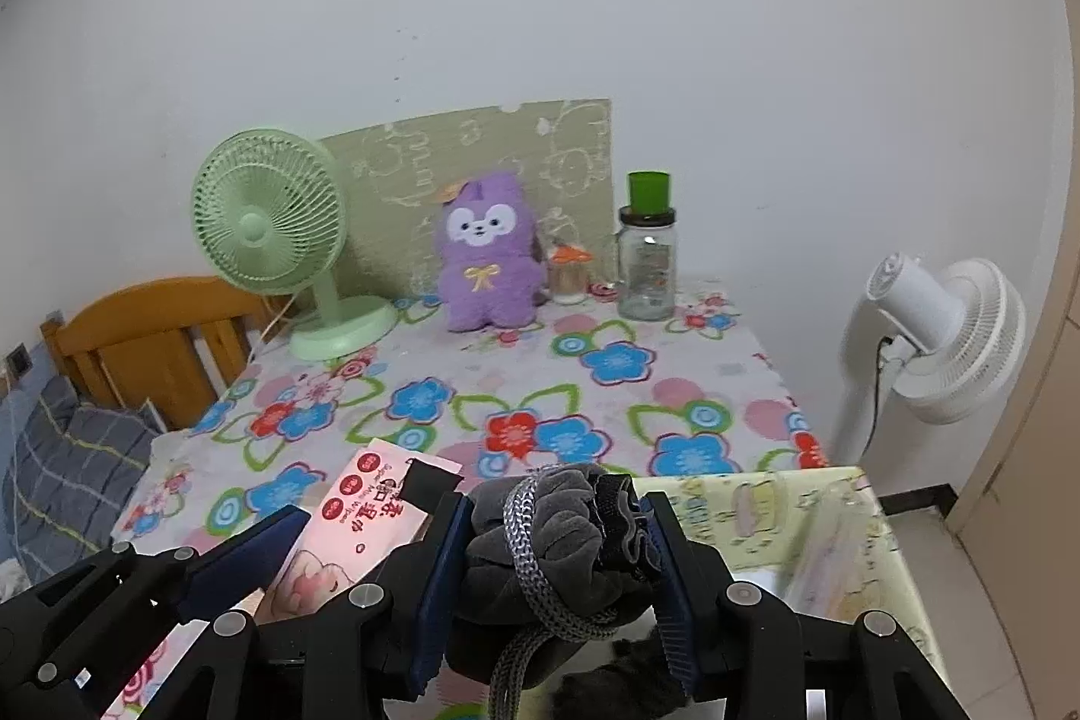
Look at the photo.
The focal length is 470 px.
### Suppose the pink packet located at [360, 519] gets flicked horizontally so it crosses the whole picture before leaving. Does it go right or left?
right

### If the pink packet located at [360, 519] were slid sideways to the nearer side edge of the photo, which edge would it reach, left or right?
left

